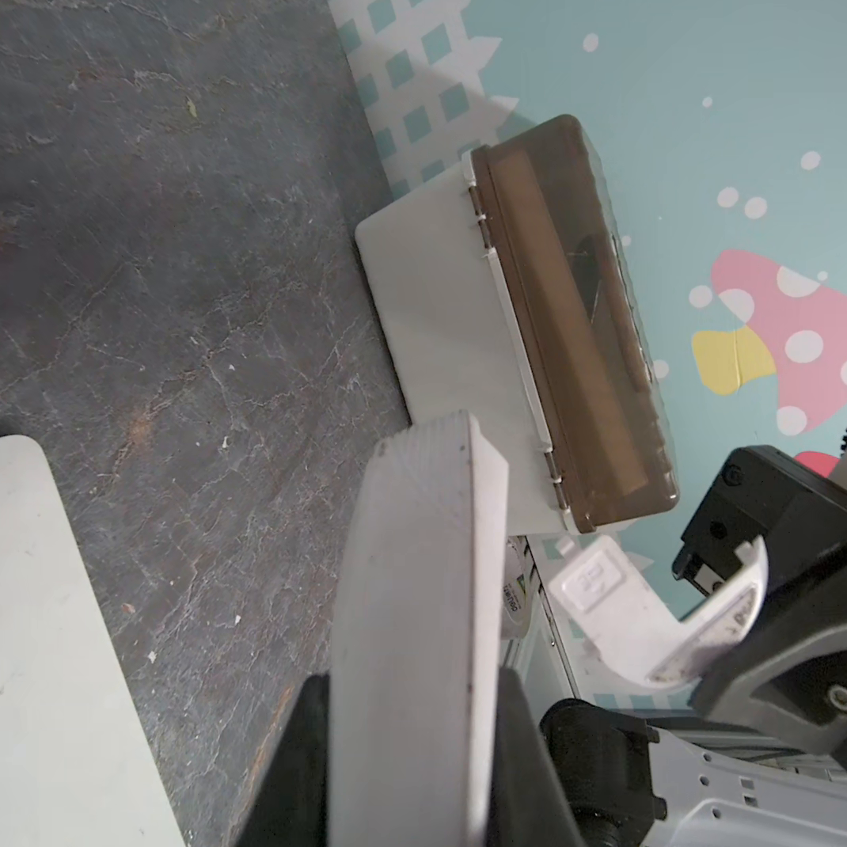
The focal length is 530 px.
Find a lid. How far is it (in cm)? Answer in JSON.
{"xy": [544, 198], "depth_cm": 43.4}
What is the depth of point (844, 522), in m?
0.175
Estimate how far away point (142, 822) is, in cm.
23.1
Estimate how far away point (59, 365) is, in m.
0.246
